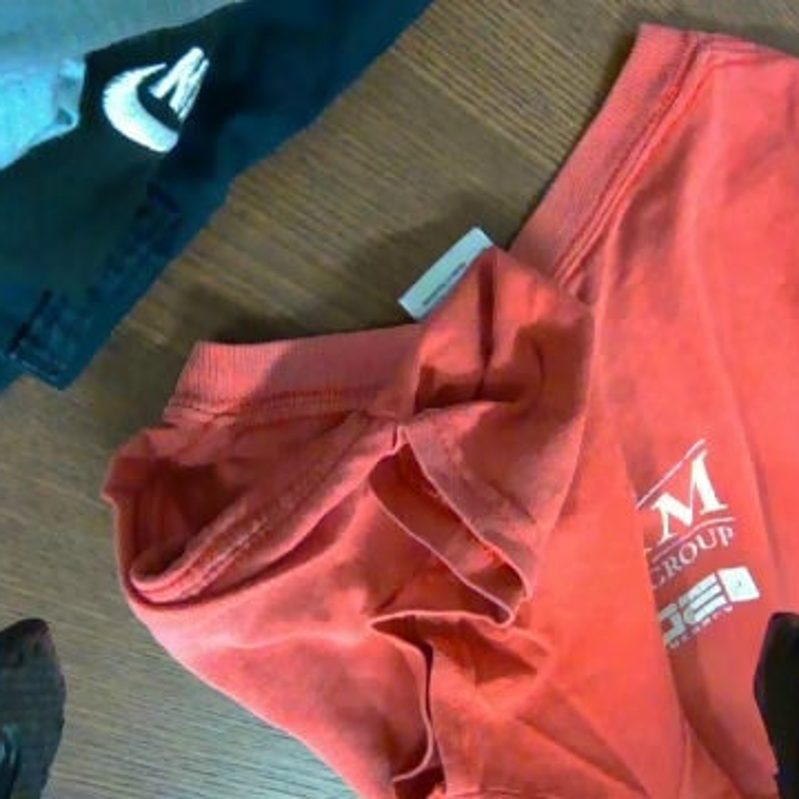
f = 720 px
> Gust hitting the logo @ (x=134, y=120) on its outward-facing side: would it move right or left in the photo?
Options: left | right
right
> To keep the logo in the shot while discarding one half, left or right, which half goes?
Options: left | right
right
